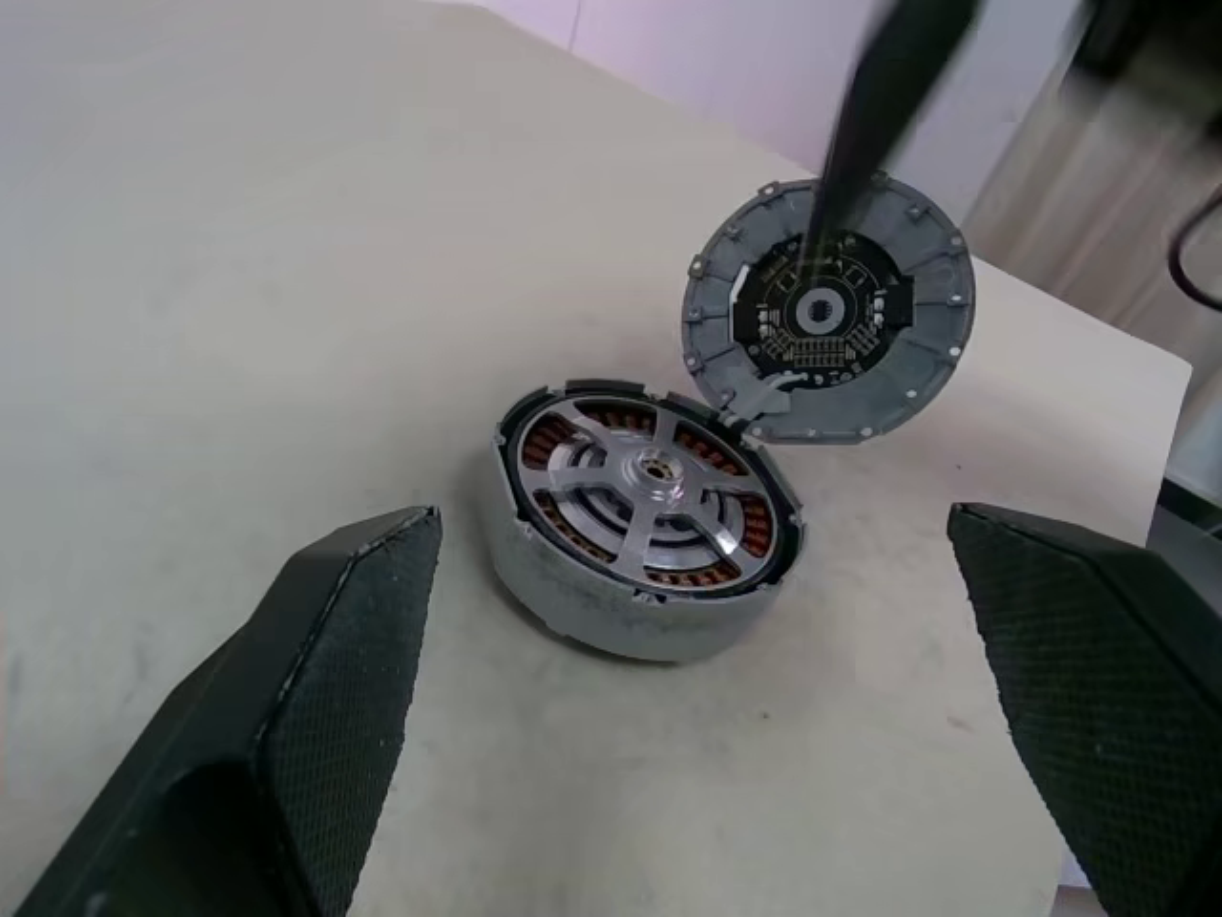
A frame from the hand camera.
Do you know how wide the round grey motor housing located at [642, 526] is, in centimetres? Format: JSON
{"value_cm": 8.7}
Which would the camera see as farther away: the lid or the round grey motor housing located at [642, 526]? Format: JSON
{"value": "lid"}
